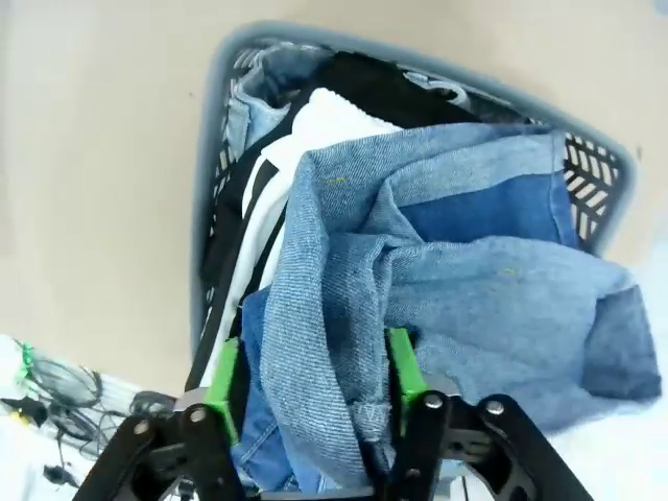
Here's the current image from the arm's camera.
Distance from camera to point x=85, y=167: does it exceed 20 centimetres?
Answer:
yes
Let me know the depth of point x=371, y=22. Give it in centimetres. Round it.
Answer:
around 23 centimetres
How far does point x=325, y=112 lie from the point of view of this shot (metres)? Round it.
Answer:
around 0.15 metres
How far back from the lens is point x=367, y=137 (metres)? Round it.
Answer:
around 0.14 metres
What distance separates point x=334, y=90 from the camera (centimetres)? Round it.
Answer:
around 16 centimetres
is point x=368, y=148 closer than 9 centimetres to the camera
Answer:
no
